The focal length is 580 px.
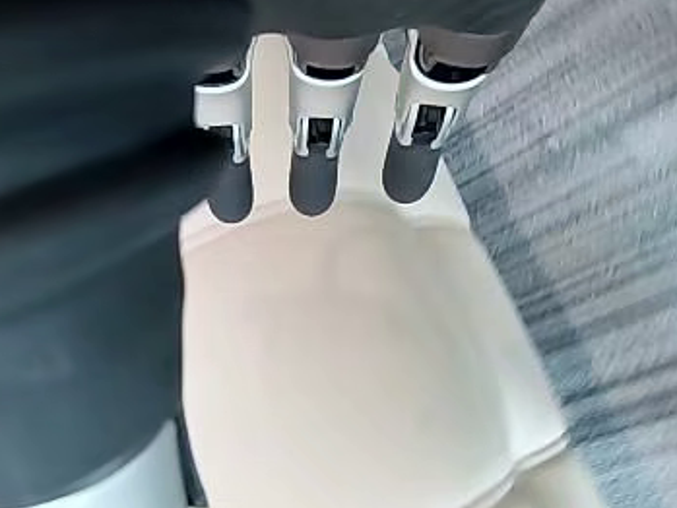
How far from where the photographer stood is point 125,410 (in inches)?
2.51

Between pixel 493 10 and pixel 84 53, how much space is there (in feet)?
0.215

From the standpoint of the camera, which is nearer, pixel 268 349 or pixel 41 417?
pixel 41 417

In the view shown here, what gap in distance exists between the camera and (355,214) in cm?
39.6

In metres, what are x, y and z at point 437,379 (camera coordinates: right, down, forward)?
(0.059, 0.076, 0.367)

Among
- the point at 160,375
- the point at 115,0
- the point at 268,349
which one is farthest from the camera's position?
the point at 268,349

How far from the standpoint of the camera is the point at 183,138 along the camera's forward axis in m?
0.062

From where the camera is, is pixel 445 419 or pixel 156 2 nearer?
pixel 156 2

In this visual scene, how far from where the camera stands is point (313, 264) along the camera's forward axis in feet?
1.128

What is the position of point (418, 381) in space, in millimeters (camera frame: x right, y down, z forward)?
(46, 75, 355)

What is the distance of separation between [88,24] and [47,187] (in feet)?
0.049

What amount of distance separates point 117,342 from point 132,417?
1.0cm

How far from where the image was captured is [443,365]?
0.379 meters

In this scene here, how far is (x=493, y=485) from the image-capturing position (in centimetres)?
36.0

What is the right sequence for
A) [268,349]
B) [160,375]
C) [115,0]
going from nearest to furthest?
[115,0], [160,375], [268,349]

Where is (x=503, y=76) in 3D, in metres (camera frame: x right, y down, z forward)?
(0.166, -0.181, 0.630)

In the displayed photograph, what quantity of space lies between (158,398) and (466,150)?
2.020 feet

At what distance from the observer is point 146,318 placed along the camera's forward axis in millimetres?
63

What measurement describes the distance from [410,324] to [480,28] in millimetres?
294

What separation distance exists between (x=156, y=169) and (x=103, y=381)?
23 millimetres

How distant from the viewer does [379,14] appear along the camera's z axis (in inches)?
3.30

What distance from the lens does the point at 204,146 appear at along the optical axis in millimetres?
64

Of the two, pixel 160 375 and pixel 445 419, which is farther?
pixel 445 419
